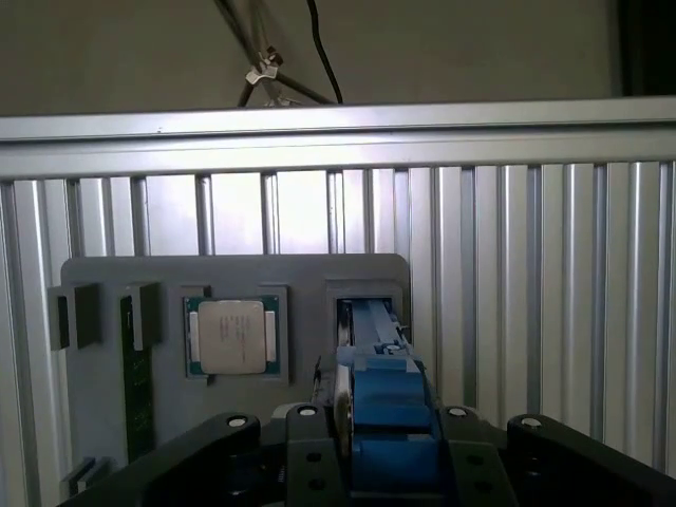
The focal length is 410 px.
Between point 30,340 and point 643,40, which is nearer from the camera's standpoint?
point 30,340

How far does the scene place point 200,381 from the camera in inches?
9.46

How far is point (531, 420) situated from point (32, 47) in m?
1.362

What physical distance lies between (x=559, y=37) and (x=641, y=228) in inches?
39.14

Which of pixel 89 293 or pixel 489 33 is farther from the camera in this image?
pixel 489 33

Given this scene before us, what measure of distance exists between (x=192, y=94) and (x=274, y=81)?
0.903ft

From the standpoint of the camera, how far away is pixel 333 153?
0.246 m

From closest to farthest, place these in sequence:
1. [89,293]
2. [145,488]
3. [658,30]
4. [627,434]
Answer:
[145,488] < [89,293] < [627,434] < [658,30]

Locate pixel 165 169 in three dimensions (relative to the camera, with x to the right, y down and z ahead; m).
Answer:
(-0.105, -0.052, 0.247)

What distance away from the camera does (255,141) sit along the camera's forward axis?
0.808 ft

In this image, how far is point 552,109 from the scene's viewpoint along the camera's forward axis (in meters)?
0.245

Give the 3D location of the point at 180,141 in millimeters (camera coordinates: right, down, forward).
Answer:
(-96, -69, 247)

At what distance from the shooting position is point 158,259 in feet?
0.801

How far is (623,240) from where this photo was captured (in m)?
0.250

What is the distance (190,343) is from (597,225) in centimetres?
25.3

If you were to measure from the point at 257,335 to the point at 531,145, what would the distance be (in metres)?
0.197

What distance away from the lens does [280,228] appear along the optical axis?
0.249 metres

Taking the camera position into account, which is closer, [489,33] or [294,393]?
[294,393]

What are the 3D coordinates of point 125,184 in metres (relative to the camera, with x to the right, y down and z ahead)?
(-0.130, -0.043, 0.248)

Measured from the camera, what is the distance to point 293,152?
0.808 ft

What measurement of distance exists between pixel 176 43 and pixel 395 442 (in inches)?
45.76

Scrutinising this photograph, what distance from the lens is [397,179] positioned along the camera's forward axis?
0.249m

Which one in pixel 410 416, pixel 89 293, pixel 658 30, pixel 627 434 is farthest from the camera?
pixel 658 30
